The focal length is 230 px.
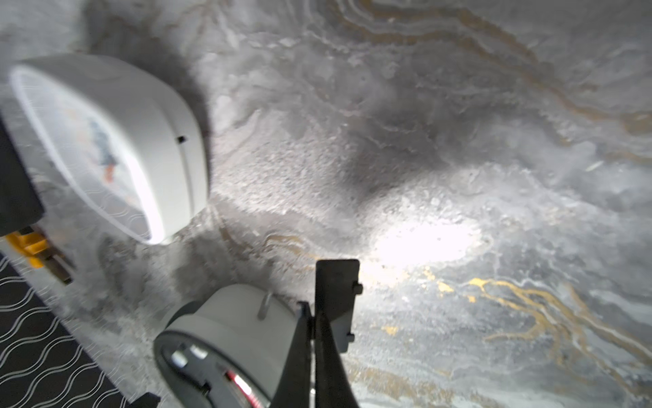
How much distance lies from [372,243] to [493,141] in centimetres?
7.1

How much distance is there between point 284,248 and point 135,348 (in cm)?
39.2

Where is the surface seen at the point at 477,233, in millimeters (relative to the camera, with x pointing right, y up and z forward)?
(75, -14, 105)

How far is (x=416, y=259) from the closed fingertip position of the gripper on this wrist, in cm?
6.2

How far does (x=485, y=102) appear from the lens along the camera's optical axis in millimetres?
87

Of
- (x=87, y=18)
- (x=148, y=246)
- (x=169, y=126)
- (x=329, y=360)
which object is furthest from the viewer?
(x=148, y=246)

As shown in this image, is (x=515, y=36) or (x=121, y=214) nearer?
(x=515, y=36)

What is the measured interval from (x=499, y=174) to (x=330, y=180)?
0.074 metres

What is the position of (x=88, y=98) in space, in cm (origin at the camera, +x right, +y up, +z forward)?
(-9.6, 3.9, 9.5)

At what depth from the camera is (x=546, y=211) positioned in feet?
0.301

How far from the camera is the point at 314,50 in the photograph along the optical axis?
103mm

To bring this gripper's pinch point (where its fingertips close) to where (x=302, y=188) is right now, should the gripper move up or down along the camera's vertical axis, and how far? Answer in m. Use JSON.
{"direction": "up", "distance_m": 0.057}

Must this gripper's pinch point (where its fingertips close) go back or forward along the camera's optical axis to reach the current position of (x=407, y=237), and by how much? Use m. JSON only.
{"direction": "forward", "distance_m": 0.023}

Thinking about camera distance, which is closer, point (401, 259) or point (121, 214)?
point (401, 259)

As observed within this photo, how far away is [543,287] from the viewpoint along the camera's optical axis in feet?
0.337

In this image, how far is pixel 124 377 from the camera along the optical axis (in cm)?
46.9

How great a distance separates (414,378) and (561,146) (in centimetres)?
15.1

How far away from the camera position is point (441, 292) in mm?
122

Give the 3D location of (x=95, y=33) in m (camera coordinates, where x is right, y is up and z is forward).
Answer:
(-0.146, 0.102, 0.150)

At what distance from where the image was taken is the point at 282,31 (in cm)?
10.5

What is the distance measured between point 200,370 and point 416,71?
0.680ft

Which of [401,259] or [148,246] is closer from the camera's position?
[401,259]

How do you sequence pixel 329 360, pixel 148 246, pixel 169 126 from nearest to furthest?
pixel 329 360, pixel 169 126, pixel 148 246

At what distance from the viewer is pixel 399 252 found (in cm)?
12.4

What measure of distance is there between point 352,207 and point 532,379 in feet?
0.422

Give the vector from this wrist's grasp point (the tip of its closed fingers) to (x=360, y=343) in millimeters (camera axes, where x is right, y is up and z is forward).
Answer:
(31, -44, 66)

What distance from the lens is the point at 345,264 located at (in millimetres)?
96
